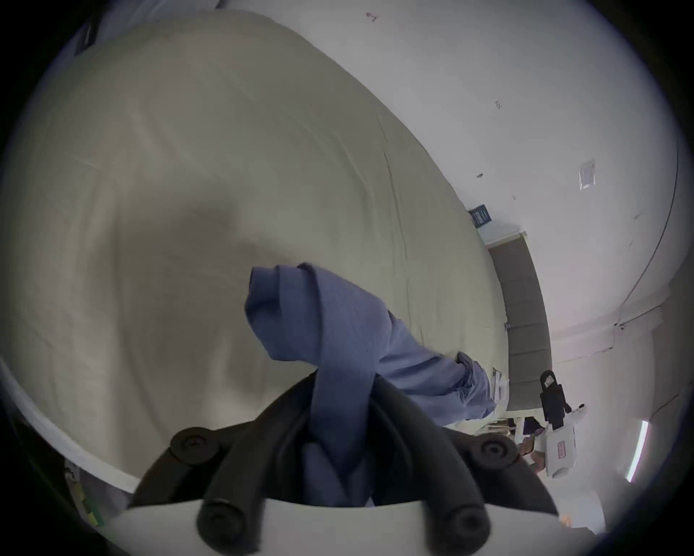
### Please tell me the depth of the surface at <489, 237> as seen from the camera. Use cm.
131.3cm

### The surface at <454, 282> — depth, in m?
0.503m

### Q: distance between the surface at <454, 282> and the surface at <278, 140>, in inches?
20.0in

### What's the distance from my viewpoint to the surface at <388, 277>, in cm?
29.4cm

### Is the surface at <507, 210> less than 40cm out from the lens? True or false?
false

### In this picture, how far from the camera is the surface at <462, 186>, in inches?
40.2in

